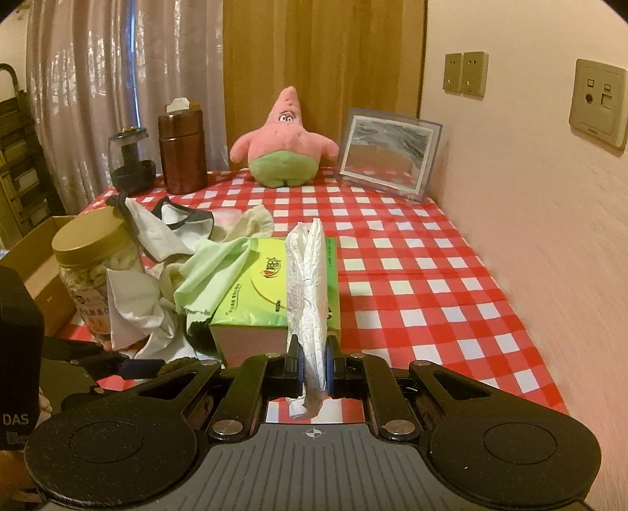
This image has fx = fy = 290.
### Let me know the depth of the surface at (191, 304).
9.5 in

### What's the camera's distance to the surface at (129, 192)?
24.0 in

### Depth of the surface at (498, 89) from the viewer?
12.6 in

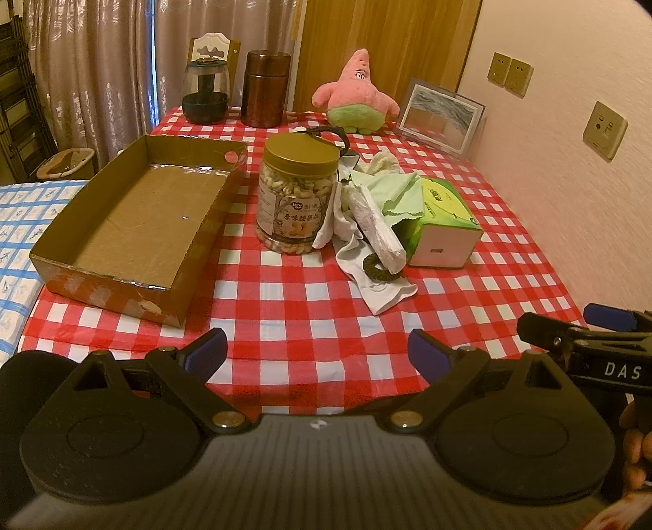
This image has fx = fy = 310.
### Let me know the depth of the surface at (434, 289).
15.4 in

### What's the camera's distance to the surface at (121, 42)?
43.6 in

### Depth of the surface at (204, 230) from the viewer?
13.3 in

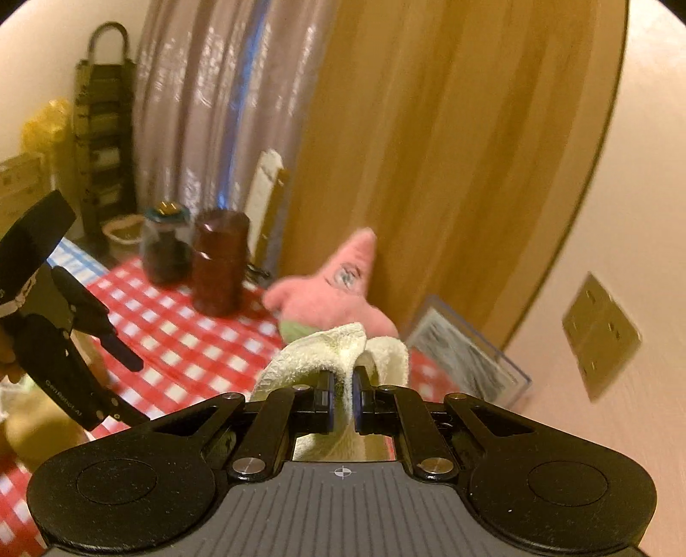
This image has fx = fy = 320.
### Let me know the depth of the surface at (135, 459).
2.1 in

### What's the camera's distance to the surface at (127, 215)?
75.1 in

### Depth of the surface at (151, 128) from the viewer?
63.7 in

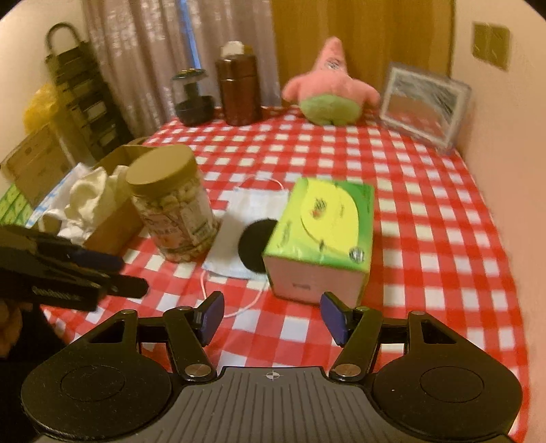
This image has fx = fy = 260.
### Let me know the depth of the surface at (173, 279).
12.7 in

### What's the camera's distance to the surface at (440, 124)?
17.4 in

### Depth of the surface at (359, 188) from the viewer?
11.0 in

